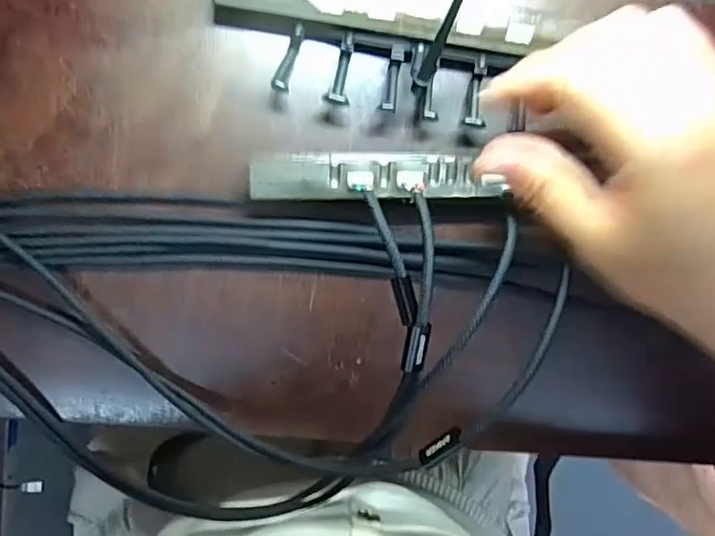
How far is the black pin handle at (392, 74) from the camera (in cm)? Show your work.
Opposite edges: (398, 43), (386, 112)
Physical size: about 3.1 cm
Size in pixels = sqrt((398 - 386)^2 + (112 - 43)^2) = 70 px
Focal length: about 570 px
Distance = focal length * physical size / size in pixels = 570 * 3.1 / 70 = 25.2 cm
